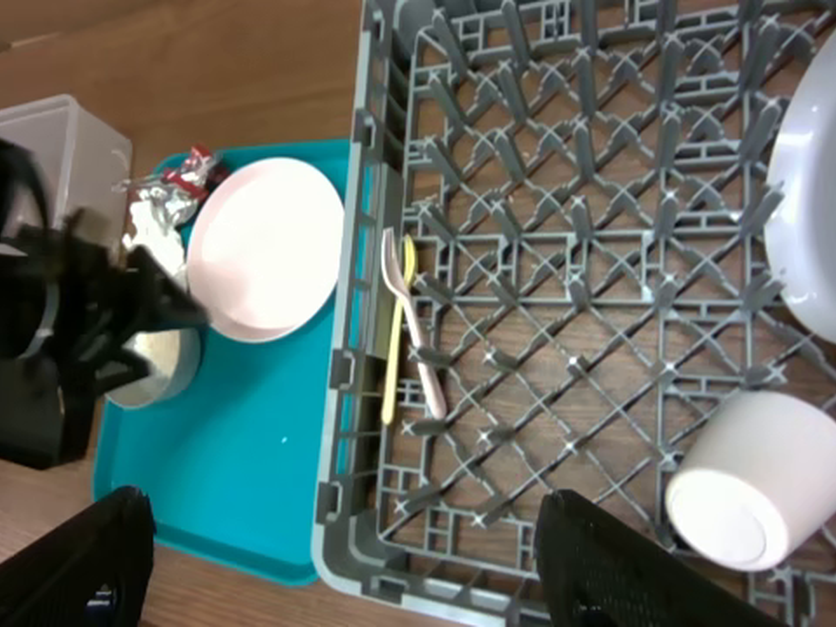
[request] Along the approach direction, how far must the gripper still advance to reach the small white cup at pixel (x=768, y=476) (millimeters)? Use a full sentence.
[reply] The approach depth from the fingertips to the small white cup at pixel (x=768, y=476) is about 150mm.
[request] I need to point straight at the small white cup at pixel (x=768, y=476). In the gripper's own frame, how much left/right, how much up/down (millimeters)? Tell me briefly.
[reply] Move the gripper 212mm right and 121mm down.
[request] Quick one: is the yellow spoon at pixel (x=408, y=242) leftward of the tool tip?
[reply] No.
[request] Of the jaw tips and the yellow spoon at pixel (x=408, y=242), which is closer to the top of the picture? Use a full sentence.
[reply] The yellow spoon at pixel (x=408, y=242) is nearer the top of the picture than the jaw tips.
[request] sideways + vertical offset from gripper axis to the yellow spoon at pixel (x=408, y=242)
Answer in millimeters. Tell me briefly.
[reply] Move 52mm right and 76mm down.
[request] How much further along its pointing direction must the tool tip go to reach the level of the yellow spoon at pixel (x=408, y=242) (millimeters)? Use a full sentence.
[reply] The forward offset of the yellow spoon at pixel (x=408, y=242) from the gripper's fingertips along the tool axis is 390mm.
